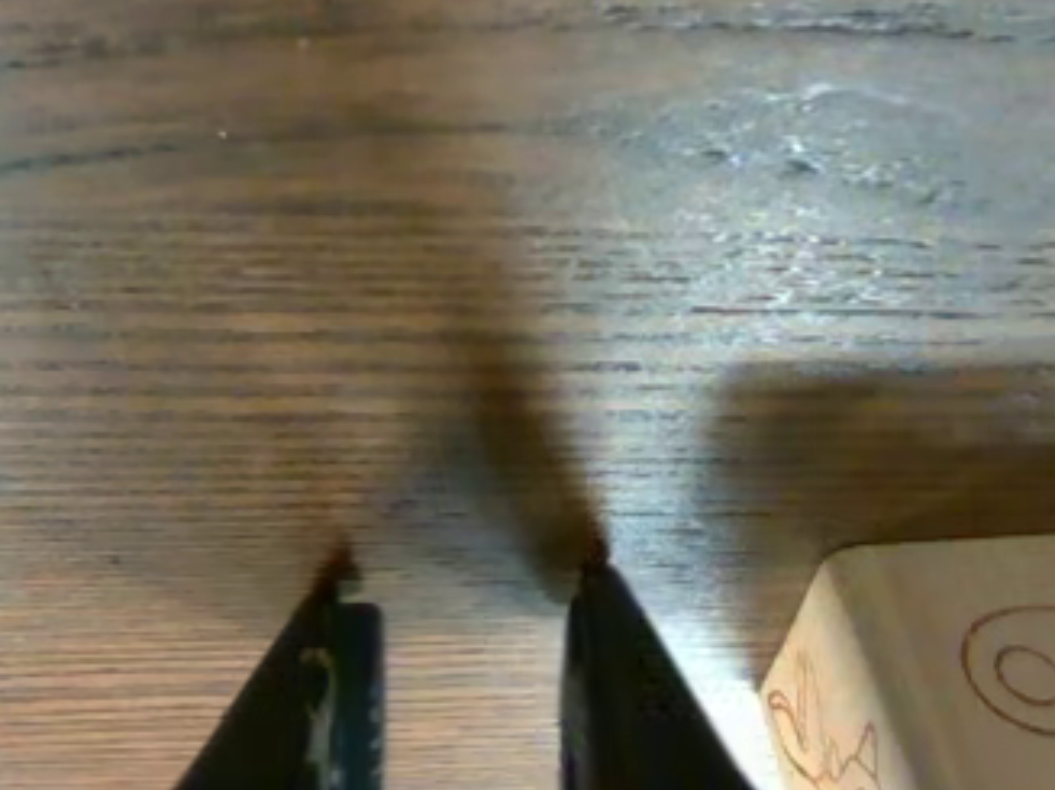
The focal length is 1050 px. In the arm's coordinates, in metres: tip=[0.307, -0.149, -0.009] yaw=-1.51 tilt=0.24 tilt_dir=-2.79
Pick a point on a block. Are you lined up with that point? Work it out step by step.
Block: at (1001, 698)
Spot straight below the gripper: (421, 613)
Gap right in the image: about 0.045 m
Gap up in the image: about 0.008 m, after correcting for the viewing angle (in raw pixels, the point is below the landing spot)
Image right, in the arm's axes = (cos(yaw), sin(yaw)) = (cos(-1.51), sin(-1.51)) = (0.061, -0.998)
Image up, in the arm's axes = (-sin(yaw), cos(yaw)) = (0.998, 0.061)
Move = gap right * image right + gap up * image up = 0.045 * (0.061, -0.998) + 0.008 * (0.998, 0.061) = (0.011, -0.044) m
New position = tip + move = (0.307, -0.149) + (0.011, -0.044) = (0.318, -0.193) m
Distance to move = sqrt(0.011^2 + (-0.044)^2) = 0.045 m
Lined up (within 0.02 m)? 0.045 >= 0.02, so no
